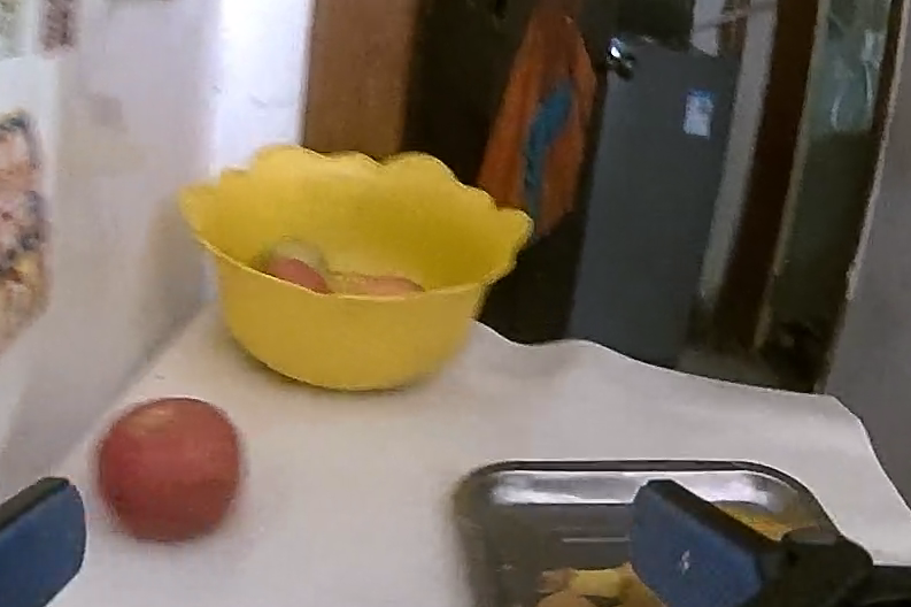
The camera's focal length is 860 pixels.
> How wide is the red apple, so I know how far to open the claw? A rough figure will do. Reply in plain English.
7 cm wide.
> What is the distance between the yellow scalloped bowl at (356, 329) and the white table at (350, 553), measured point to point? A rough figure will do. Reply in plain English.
Close to 14 cm.
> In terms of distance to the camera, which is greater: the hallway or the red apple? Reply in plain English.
The hallway sits farther back.
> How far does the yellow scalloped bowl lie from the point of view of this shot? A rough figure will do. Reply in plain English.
Roughly 49 cm.
